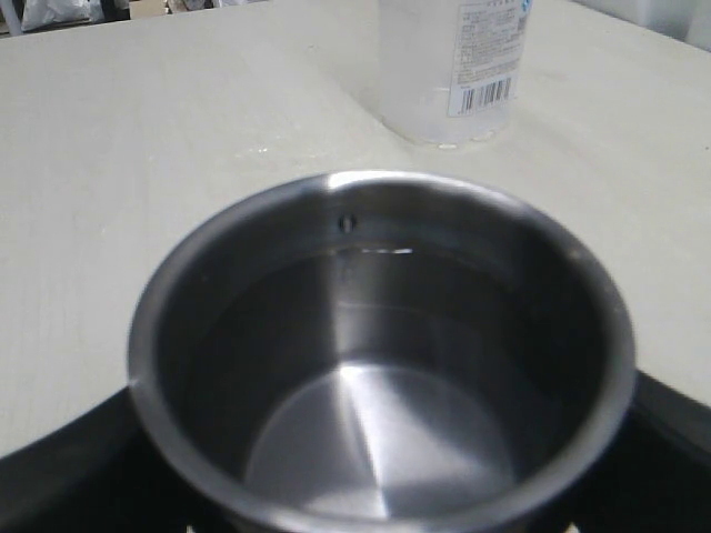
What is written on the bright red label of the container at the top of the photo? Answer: The label is white, not bright red.
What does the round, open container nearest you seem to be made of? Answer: It seems to be made of shiny metal, probably stainless steel.
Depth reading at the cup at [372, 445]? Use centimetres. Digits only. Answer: 12.0
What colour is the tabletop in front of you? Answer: Off-white or cream.
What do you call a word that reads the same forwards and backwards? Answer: A word that reads the same in both directions is called a palindrome.
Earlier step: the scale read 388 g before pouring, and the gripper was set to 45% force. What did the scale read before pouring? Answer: The scale read 388 g before pouring.
